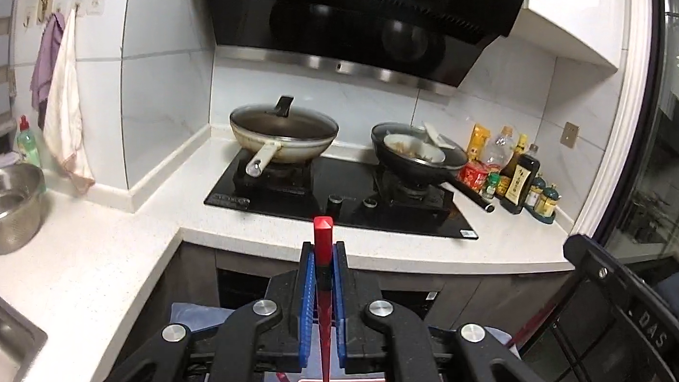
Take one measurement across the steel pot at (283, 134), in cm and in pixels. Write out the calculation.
Physical span ≈ 17.4 cm
Opposite edges: (277, 102), (295, 162)
Span in the image = √((295 − 277)² + (162 − 102)²) = 63 px
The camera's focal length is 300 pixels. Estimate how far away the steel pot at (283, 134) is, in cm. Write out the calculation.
Distance from the camera = focal length × physical span / span in the image = 300 × 17.4 / 63 = 82.9 cm
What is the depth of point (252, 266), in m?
0.669
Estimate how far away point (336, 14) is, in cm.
82.2
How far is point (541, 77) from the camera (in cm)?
102.6
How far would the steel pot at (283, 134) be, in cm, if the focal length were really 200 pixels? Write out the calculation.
Distance from the camera = focal length × physical span / span in the image = 200 × 17.4 / 63 = 55.2 cm
